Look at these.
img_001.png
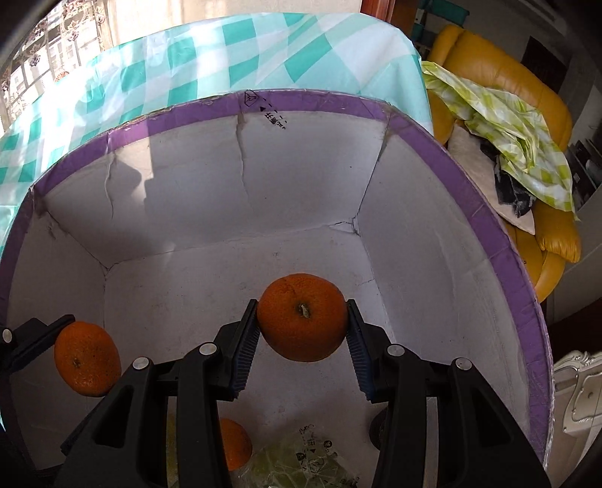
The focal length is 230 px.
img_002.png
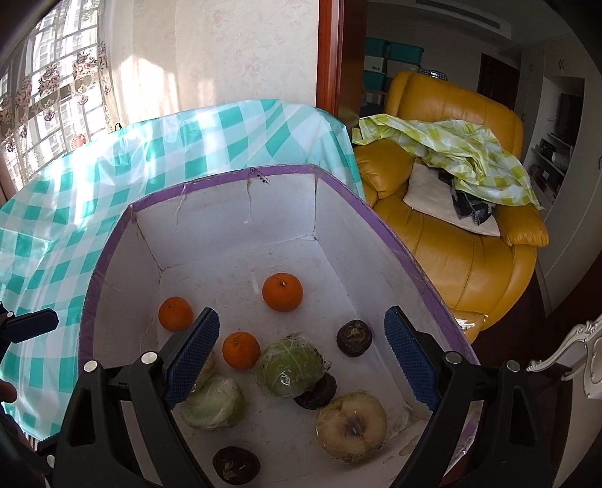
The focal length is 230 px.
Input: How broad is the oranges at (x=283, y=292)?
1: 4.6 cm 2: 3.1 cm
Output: 1
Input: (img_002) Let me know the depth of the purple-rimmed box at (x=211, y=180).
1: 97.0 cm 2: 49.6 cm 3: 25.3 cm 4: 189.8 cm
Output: 3
